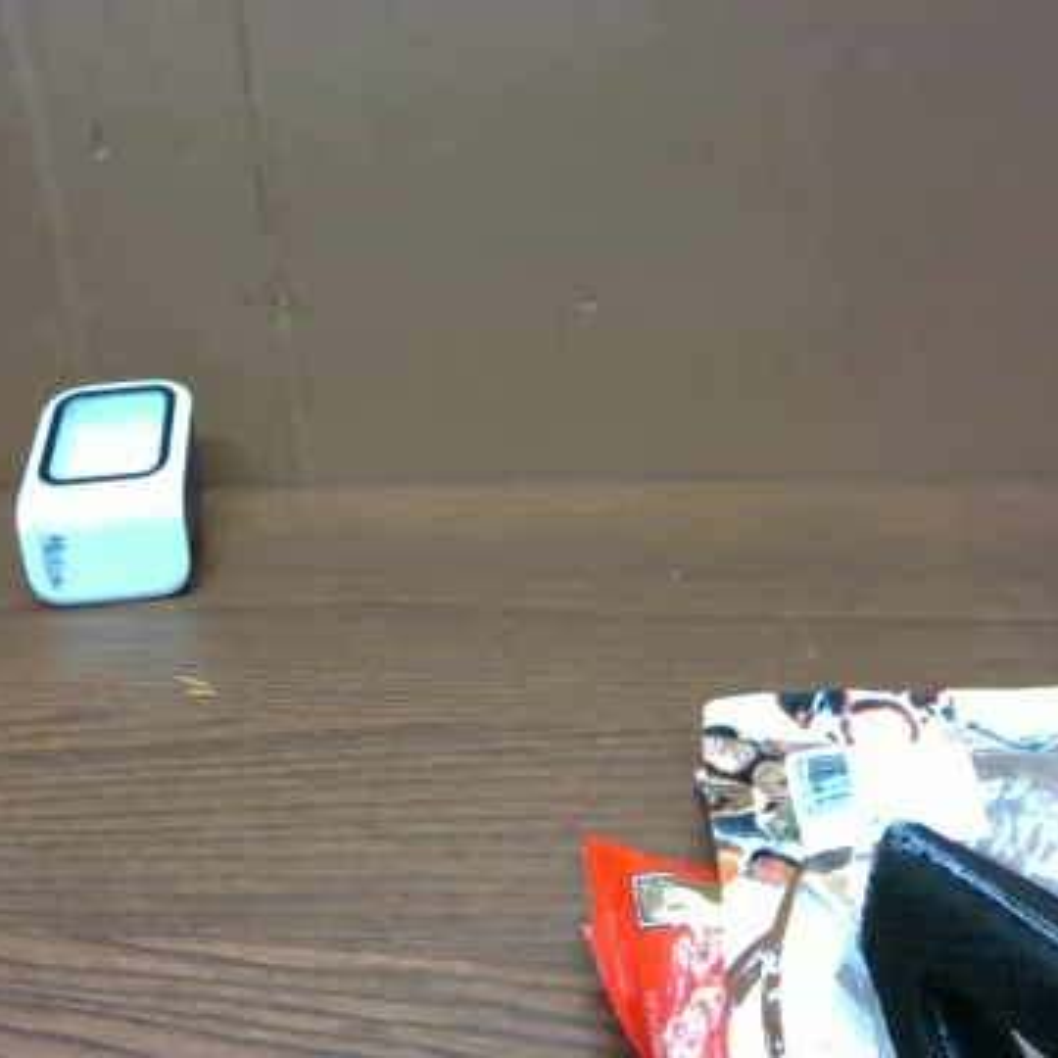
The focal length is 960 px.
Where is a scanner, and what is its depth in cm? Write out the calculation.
Location: (107, 492)
Endpoints: (18, 495), (191, 491)
Size in pixels = √((191 - 18)² + (495 - 491)²) = 173 px
Real size ≈ 9.5 cm
Distance from the camera = focal length × real size / size in pixels = 960 × 9.5 / 173 = 52.7 cm
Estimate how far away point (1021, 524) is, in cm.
52.9
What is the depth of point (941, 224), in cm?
53.4
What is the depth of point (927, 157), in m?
0.520
